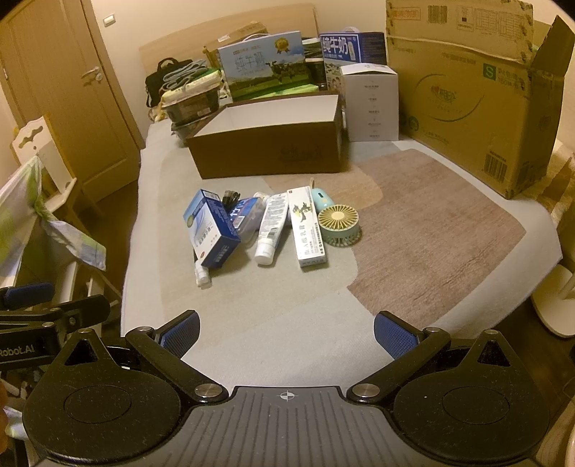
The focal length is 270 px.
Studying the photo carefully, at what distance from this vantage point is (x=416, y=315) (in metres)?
0.299

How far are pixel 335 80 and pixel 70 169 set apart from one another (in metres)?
1.646

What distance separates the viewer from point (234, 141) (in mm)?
536

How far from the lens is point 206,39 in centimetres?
136.0

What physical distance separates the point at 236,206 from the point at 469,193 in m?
0.452

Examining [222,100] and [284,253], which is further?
[222,100]

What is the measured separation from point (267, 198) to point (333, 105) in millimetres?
375

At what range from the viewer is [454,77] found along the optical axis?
38.0 centimetres

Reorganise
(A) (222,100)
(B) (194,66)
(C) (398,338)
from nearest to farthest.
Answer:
(C) (398,338)
(A) (222,100)
(B) (194,66)

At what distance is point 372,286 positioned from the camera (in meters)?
0.345

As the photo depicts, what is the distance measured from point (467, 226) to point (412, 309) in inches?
7.77

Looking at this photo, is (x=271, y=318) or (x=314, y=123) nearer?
(x=271, y=318)

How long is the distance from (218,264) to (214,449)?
0.384m

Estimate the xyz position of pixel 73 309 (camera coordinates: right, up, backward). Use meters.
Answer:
(-0.128, -0.037, -0.119)

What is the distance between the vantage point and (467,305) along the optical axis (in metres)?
0.294

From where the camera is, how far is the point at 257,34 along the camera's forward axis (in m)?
1.273

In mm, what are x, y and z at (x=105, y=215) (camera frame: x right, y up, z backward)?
(-1317, 236, -1614)

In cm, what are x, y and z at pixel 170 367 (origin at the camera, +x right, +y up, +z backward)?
(-3.3, -3.4, -6.5)

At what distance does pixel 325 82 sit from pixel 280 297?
0.827m

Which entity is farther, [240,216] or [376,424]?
[240,216]

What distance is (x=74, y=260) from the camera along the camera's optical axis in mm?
751

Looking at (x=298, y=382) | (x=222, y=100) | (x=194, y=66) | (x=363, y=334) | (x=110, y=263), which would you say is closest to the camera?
(x=298, y=382)

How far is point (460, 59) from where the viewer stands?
1.108ft
